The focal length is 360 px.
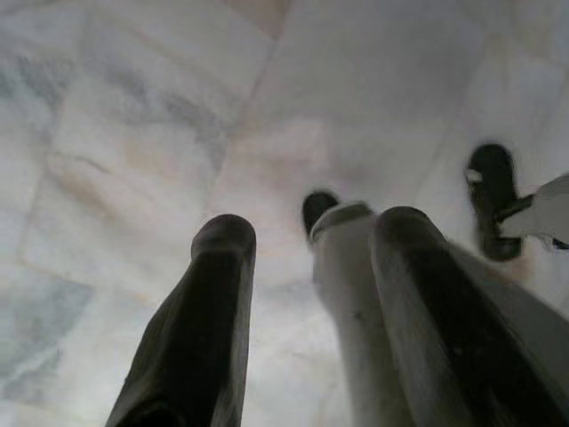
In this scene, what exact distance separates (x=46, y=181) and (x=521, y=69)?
0.783 meters

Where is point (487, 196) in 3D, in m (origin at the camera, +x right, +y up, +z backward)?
(0.322, 0.026, -0.584)

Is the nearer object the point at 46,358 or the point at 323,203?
the point at 323,203

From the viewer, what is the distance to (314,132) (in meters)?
0.579

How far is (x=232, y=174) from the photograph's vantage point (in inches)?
23.06

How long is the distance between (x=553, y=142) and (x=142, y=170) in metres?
0.670

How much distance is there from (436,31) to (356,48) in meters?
0.128

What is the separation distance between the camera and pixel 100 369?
63.0cm

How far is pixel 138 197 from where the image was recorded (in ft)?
1.940

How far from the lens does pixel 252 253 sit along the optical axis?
0.103 m

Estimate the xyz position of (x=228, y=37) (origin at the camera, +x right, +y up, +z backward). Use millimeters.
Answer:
(-92, 269, -561)

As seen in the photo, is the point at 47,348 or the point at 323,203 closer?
the point at 323,203

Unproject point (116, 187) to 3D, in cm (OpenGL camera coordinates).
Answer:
(-27.8, 4.0, -58.9)

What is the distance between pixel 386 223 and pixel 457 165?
0.558 meters

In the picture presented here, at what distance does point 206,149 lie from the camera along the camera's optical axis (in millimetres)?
581

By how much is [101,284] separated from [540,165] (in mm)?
756

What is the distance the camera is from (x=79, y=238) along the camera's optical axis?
1.971 feet

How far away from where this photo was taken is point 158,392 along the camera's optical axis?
79mm

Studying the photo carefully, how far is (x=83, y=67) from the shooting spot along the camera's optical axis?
1.859 feet

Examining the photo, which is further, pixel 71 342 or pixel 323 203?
pixel 71 342

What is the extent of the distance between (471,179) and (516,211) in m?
0.086
